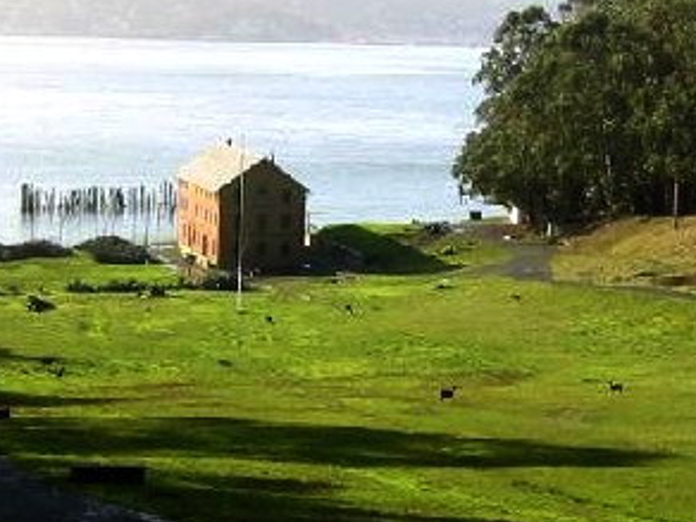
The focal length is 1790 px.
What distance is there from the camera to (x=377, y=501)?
3522cm

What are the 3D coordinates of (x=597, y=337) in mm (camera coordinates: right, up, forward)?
(10515, -3234, 76706)

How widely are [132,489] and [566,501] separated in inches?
345

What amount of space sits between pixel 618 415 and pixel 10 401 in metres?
19.6

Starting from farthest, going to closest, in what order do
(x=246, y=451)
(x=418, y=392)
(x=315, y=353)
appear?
1. (x=315, y=353)
2. (x=418, y=392)
3. (x=246, y=451)

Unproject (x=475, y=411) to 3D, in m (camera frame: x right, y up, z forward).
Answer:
(3.80, -4.50, 53.93)

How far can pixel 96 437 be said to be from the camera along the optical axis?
4650 cm

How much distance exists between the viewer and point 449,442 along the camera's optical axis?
1814 inches

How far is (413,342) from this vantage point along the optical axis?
76.7 m

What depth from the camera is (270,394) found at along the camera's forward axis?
6059 cm

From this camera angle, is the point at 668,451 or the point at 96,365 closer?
the point at 668,451

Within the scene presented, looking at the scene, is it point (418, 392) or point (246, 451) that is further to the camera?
point (418, 392)

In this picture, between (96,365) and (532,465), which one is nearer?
(532,465)

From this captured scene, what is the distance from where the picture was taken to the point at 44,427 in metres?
48.1

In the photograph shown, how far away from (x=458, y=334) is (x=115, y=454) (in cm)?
3692

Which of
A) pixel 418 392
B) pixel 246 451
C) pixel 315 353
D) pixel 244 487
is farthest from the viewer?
pixel 315 353

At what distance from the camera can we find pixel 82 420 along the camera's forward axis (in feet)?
166

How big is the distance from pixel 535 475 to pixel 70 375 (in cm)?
3045

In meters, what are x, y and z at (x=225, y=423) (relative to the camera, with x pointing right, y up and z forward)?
(-3.44, -4.54, 50.01)

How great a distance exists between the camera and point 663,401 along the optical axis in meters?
55.4

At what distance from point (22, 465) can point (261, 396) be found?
66.7 feet

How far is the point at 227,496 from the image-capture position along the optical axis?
35.2 meters

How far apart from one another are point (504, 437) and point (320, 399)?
12.4m
